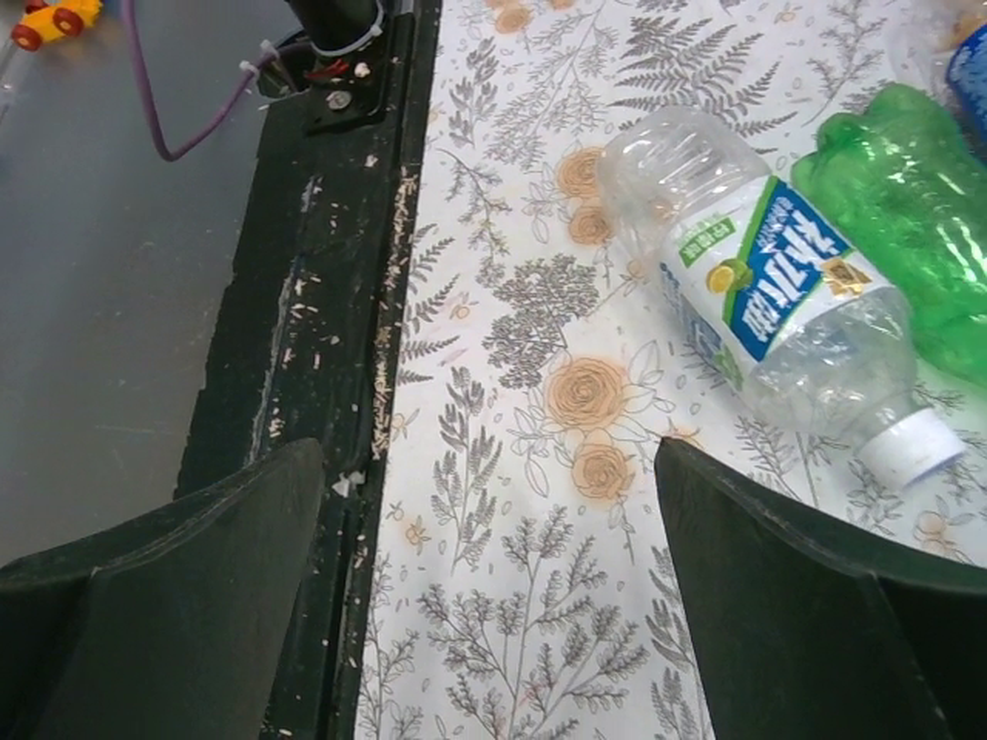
**Question:** With columns numbered from the left edge, is the column shift that would bring the white cap at x=916, y=446 to the centre positive or negative?
Options: positive | negative
**Answer:** negative

**Question:** If I flick the green bottle at x=896, y=178 sideways toward whichever left-or-right border of the image is farthest, does it go left or right?
Options: left | right
**Answer:** left

